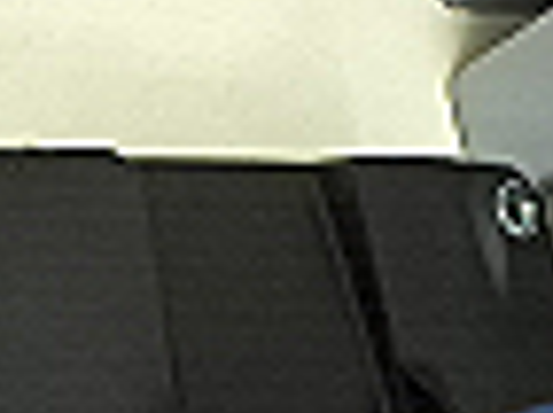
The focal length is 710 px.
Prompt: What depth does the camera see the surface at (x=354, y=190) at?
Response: About 61.3 centimetres

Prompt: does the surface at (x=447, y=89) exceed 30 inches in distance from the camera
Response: Yes

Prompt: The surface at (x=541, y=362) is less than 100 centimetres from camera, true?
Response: Yes

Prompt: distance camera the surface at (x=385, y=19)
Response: About 107.8 centimetres

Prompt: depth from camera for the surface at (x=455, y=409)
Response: About 56.9 centimetres

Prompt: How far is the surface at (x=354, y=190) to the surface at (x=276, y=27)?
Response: About 43.7 centimetres

